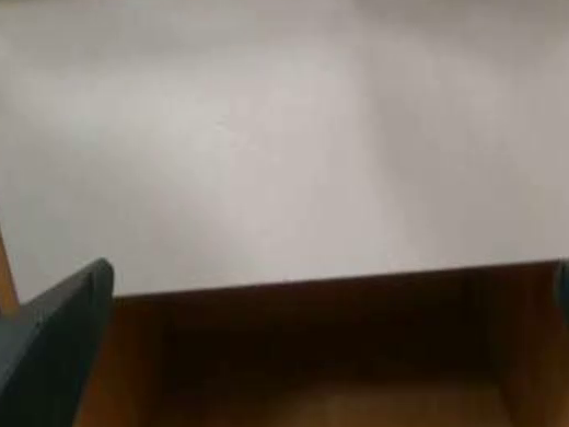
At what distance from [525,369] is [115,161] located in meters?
0.38

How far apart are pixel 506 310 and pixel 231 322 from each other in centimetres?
31.0

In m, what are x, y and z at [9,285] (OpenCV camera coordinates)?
(-0.161, 0.032, 0.310)

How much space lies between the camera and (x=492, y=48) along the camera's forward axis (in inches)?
10.25

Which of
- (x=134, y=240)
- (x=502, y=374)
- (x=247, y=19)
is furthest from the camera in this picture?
(x=502, y=374)

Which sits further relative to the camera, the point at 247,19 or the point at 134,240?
the point at 134,240

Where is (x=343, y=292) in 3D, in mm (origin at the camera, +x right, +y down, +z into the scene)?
(74, 75, 668)

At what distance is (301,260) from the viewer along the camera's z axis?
0.30 metres

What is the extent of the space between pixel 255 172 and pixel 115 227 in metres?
0.08

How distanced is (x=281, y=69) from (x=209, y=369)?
38.7 centimetres

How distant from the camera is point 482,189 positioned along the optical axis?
0.927ft

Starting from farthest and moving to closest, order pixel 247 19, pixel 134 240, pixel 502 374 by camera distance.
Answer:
pixel 502 374 → pixel 134 240 → pixel 247 19

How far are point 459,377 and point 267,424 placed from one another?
203 millimetres

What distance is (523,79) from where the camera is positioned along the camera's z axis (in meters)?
0.26

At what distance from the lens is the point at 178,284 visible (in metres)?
0.31

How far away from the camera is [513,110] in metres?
0.27

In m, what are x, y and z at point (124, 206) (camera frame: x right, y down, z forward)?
(-0.087, -0.003, 0.293)

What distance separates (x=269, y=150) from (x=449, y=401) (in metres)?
0.35

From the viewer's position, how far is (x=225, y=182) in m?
0.29

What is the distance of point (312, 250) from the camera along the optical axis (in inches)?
11.68

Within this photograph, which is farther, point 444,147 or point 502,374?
point 502,374

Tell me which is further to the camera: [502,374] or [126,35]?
[502,374]

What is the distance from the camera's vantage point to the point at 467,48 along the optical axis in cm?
26.1
